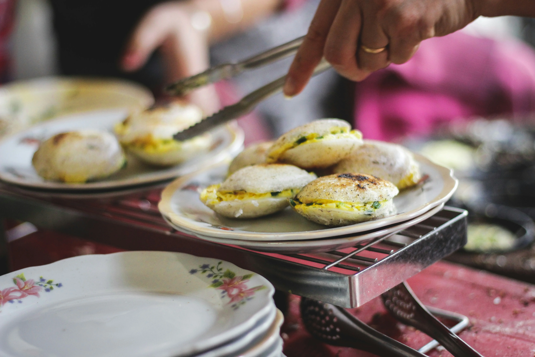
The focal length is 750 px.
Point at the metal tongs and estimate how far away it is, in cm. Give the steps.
Location: (231, 73)
Endpoints: (173, 136), (324, 60)
Apparent span = √((324 − 173)² + (136 − 60)²) = 169 px
Real span ≈ 13.3 cm
Distance = focal length × real span ÷ apparent span = 750 × 13.3 ÷ 169 = 59.0 cm
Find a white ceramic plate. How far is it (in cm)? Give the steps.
Location: (290, 220)
Endpoints: (162, 214), (451, 195)
Apparent span = √((451 − 162)² + (214 − 195)²) = 290 px
Real span ≈ 19.5 cm
Distance = focal length × real span ÷ apparent span = 750 × 19.5 ÷ 290 = 50.4 cm
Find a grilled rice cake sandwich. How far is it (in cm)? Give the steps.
Location: (256, 190)
Endpoints: (203, 202), (315, 175)
Apparent span = √((315 − 203)² + (202 − 175)²) = 115 px
Real span ≈ 7.8 cm
Distance = focal length × real span ÷ apparent span = 750 × 7.8 ÷ 115 = 50.9 cm
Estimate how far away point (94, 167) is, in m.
0.614
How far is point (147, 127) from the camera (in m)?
0.659
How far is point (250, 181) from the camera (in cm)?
50.3
